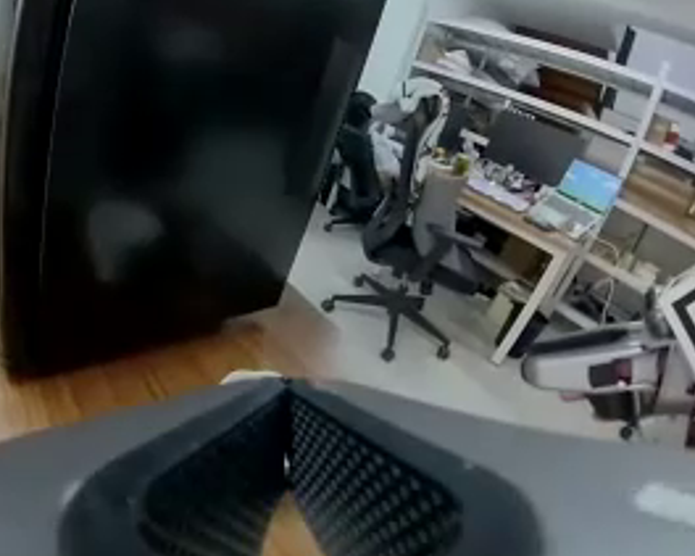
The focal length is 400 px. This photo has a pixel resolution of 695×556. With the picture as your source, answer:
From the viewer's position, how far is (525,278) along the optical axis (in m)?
2.850

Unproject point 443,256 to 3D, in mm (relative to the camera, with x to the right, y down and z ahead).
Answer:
(407, -83, 1708)

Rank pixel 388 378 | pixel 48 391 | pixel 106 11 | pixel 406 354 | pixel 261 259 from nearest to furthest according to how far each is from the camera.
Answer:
pixel 106 11 → pixel 48 391 → pixel 261 259 → pixel 388 378 → pixel 406 354

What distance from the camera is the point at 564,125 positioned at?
279.7cm

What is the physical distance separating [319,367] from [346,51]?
41.6 cm

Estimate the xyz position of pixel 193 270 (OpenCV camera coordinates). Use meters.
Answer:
(-0.170, -0.005, 0.423)

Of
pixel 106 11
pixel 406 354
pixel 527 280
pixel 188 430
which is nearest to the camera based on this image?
pixel 188 430

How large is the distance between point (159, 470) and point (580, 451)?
0.081 meters

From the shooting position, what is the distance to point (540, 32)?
3.885 m

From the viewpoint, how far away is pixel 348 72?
0.420m

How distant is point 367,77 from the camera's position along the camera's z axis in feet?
9.471

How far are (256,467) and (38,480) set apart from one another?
5.5cm

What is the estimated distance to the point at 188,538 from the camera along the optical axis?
0.076 metres

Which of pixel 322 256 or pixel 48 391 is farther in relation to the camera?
pixel 322 256

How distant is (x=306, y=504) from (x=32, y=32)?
0.989 feet

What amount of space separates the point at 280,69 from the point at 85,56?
0.189m

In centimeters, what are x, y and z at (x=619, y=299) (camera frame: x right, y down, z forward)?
(228.1, 25.5, 317.6)

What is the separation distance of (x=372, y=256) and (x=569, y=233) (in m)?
1.063

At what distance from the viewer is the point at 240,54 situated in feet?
0.994

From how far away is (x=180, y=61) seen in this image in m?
0.266

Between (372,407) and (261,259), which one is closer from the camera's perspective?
(372,407)

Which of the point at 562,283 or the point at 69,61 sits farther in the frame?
the point at 562,283

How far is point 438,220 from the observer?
5.611 ft
